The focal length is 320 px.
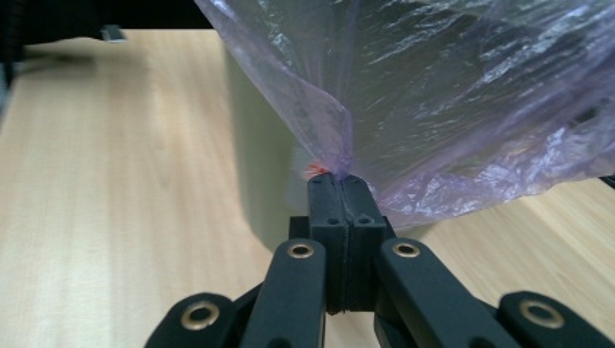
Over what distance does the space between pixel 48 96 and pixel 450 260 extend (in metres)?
0.414

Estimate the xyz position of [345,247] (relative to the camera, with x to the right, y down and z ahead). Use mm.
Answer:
(10, 18, 79)

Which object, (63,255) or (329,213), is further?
(63,255)

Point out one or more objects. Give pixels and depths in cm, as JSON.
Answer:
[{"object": "bin wall", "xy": [264, 167], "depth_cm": 18.3}]

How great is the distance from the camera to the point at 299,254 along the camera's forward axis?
0.236 feet

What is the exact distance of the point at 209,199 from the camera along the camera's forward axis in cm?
25.8

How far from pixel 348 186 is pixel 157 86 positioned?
0.335 metres

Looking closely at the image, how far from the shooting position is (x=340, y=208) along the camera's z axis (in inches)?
3.43

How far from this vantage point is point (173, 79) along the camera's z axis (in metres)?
0.378

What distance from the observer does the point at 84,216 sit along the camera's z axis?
0.229 meters

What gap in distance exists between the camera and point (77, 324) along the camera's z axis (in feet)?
0.593

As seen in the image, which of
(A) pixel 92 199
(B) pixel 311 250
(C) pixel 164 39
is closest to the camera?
(B) pixel 311 250

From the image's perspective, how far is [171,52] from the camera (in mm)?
423

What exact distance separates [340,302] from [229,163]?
0.228 meters

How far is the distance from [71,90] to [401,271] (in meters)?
0.395

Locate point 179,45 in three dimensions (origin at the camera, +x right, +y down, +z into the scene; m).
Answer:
(-0.179, -0.180, 0.439)

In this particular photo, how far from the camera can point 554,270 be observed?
0.884ft

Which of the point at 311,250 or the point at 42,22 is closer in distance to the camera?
the point at 311,250
